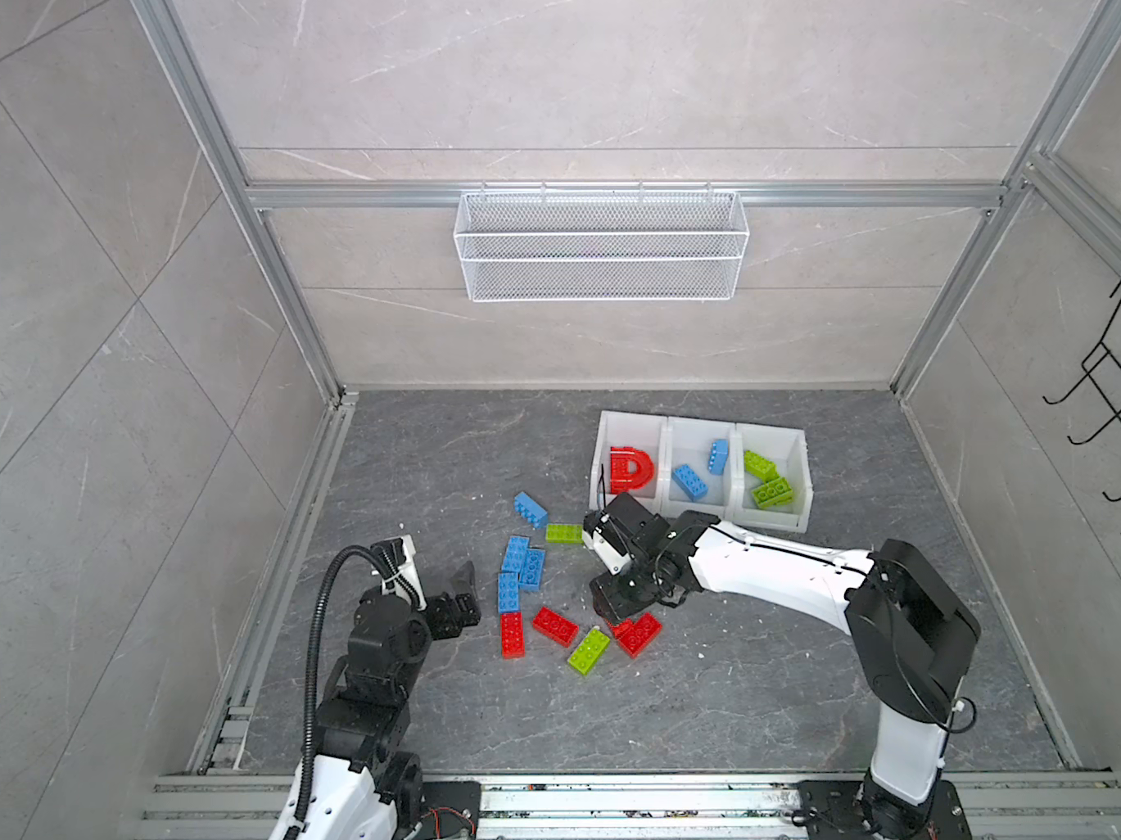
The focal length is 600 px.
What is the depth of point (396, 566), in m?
0.69
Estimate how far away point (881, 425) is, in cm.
118.2
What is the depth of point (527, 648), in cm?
89.0
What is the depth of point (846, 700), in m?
0.85
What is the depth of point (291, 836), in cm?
49.5
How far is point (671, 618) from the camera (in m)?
0.92
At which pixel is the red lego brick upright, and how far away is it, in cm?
(513, 627), 89.4 cm
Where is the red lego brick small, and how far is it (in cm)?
(558, 628), 89.1 cm
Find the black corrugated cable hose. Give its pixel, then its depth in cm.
(362, 550), 62.3 cm
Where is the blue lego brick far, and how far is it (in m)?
(534, 512), 1.011 m
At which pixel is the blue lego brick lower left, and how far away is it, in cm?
(509, 580), 93.9 cm
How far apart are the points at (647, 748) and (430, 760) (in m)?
0.29
